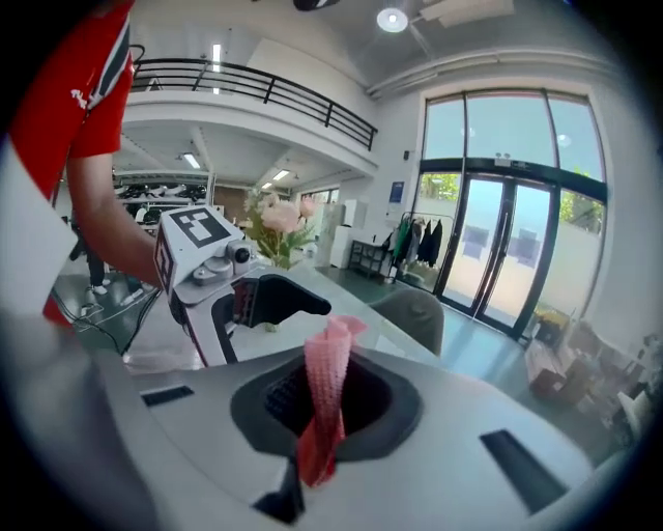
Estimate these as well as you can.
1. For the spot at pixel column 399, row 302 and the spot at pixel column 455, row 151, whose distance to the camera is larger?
The spot at pixel column 455, row 151.
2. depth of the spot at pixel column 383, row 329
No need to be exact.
0.5 meters.
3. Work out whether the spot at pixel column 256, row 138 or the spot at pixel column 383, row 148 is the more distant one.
The spot at pixel column 383, row 148.
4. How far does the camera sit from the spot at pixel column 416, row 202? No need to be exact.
2.8 meters.
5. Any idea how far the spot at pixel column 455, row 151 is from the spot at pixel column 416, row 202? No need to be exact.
1.3 meters.
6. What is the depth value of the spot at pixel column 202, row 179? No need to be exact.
1.9 meters.
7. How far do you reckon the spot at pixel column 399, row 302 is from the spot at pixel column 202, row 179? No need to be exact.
3.2 meters.
